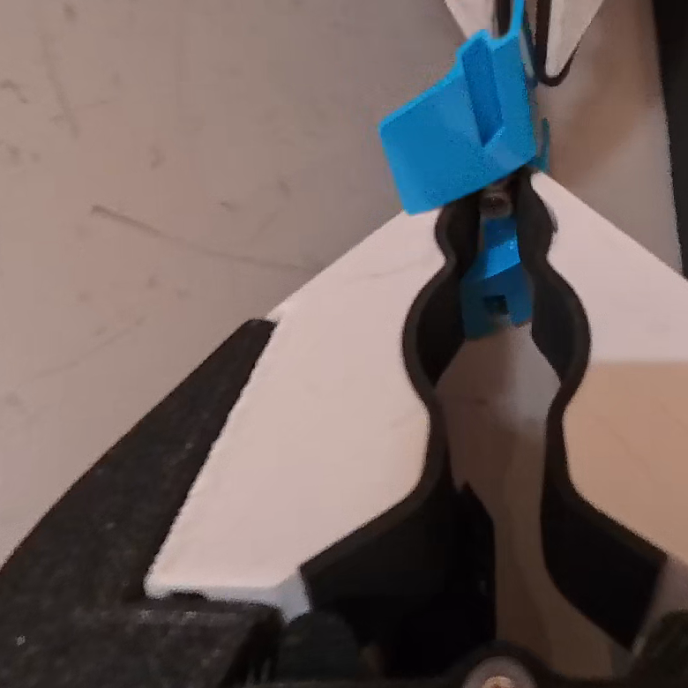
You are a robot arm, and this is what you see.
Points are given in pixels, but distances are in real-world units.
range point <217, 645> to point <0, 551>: 8.8 centimeters
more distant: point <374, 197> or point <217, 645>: point <374, 197>
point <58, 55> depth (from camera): 16.1 centimeters
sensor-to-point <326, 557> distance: 7.1 centimeters
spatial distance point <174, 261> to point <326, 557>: 9.8 centimeters
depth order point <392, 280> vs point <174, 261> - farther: point <174, 261>
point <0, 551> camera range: 14.2 centimeters
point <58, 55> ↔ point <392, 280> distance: 10.3 centimeters
